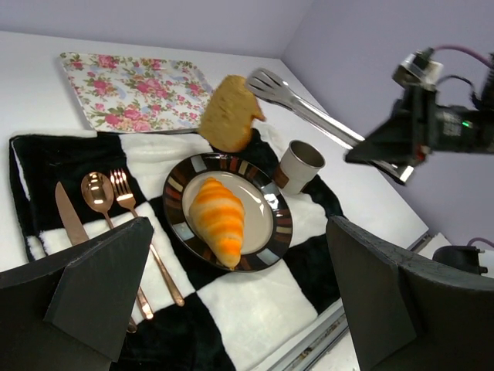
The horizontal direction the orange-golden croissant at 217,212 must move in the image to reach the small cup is right.
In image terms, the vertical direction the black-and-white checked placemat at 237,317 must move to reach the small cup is up.
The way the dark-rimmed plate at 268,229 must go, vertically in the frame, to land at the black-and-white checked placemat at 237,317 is down.
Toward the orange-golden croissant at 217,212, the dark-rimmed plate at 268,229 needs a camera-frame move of 7.6 cm to the left, 3.4 cm up and 8.1 cm back.
